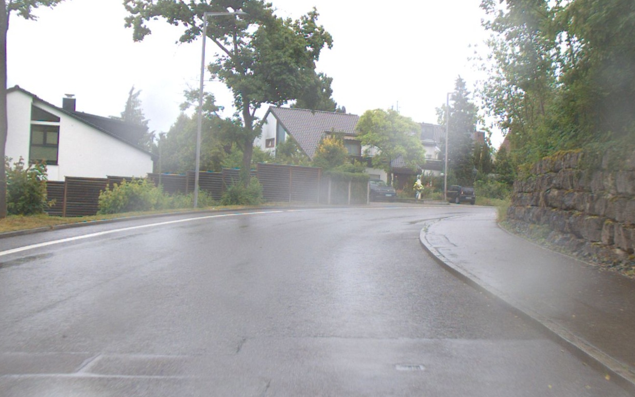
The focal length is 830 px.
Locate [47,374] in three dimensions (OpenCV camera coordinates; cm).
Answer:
(-206, 128, 651)

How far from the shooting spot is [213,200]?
126 ft

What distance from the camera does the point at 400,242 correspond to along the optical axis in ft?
63.1

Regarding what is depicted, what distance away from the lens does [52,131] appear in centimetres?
4849

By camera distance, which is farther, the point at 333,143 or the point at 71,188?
the point at 333,143

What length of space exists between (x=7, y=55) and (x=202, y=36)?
19749mm

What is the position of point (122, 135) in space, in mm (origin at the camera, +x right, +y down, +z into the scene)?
(-12119, -3733, 52355)

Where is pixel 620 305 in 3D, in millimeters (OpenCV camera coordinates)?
(3416, 1149, 9261)

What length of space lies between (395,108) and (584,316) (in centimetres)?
5927

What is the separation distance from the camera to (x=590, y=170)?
1620cm

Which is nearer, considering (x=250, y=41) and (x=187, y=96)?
(x=187, y=96)

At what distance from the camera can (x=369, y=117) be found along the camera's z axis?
219ft

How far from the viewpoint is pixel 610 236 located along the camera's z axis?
46.8ft

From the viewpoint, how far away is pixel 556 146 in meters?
22.9

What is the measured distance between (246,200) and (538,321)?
3149 centimetres

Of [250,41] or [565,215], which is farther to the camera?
[250,41]

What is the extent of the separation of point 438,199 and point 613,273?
50.5m

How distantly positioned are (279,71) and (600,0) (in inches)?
1075

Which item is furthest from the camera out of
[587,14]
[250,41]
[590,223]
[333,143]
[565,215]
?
[333,143]

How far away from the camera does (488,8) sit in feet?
88.2

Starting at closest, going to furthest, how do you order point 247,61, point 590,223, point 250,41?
point 590,223 → point 247,61 → point 250,41

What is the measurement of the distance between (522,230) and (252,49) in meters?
22.1

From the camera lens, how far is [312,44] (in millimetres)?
42003
